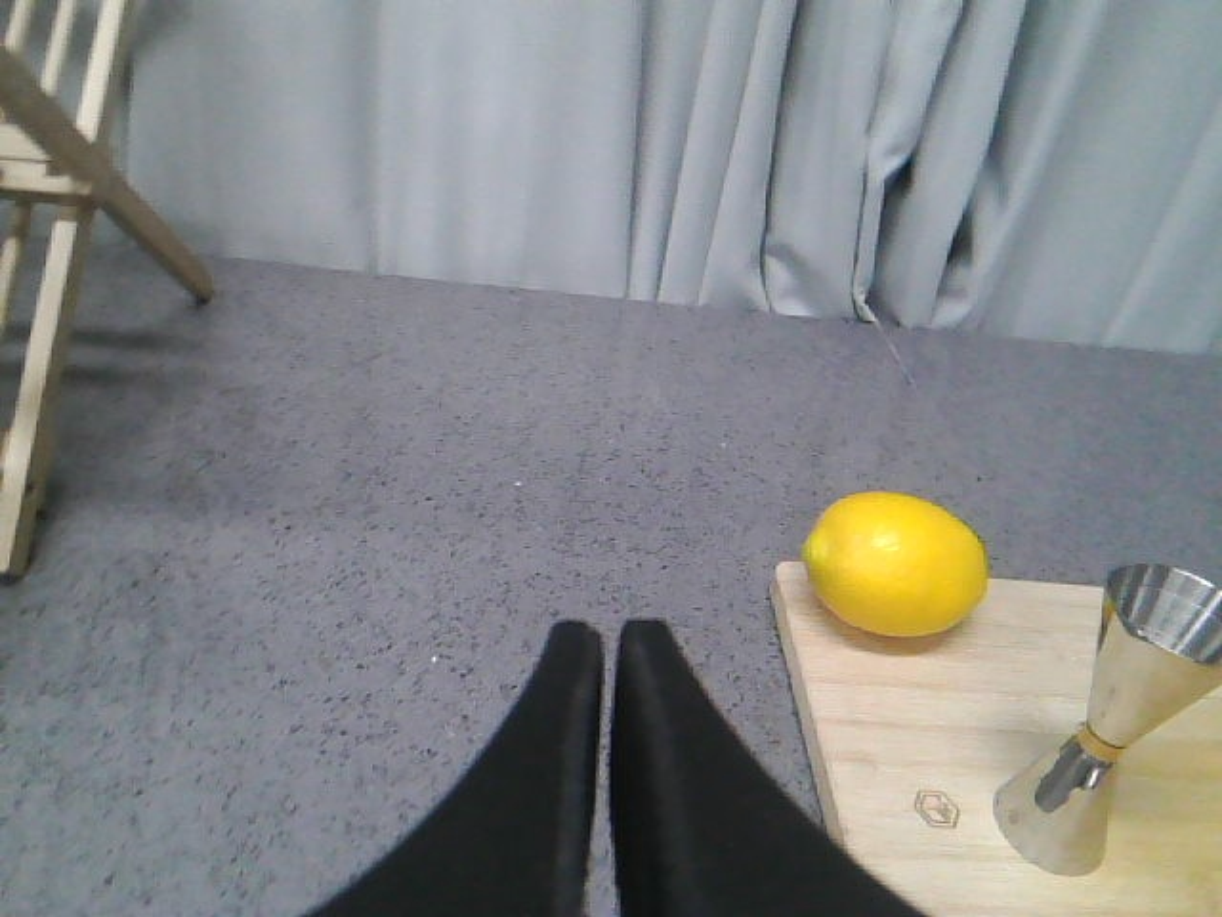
Question: The lemon near x=898, y=564 from the jigger near x=1159, y=629, distance? (Unit: centimetres)
Answer: From the lemon near x=898, y=564 to the jigger near x=1159, y=629 it is 10.3 cm.

Question: How broad is the lemon? (Unit: centimetres)
Answer: The lemon is roughly 8.0 cm across.

Question: For the jigger and the cutting board, whose distance to the camera is larger?
Answer: Between the jigger and the cutting board, the more distant from the lens is the cutting board.

